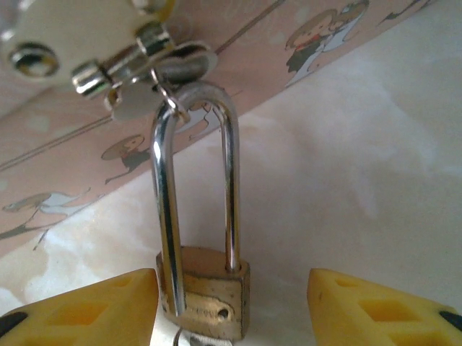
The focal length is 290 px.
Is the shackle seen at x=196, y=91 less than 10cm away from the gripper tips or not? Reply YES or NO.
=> YES
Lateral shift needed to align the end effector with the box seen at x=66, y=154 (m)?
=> Left 0.044m
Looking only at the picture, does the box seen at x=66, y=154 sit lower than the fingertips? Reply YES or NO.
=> NO
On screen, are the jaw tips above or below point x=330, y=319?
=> Above
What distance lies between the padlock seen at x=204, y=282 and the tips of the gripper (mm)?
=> 10mm
